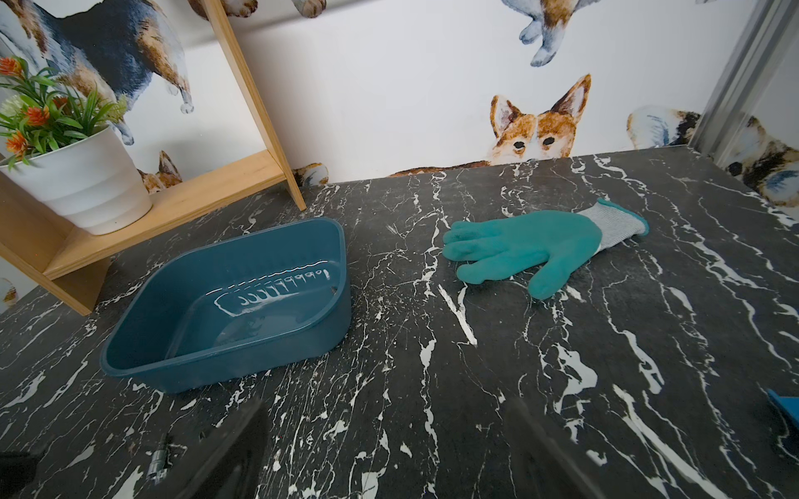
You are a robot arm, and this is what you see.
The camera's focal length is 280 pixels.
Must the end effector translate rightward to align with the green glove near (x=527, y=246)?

yes

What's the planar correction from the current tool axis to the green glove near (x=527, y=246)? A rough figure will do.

It's 16 cm right and 5 cm down in the gripper's frame.

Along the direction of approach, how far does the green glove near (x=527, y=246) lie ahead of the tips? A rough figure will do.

23 cm or so.

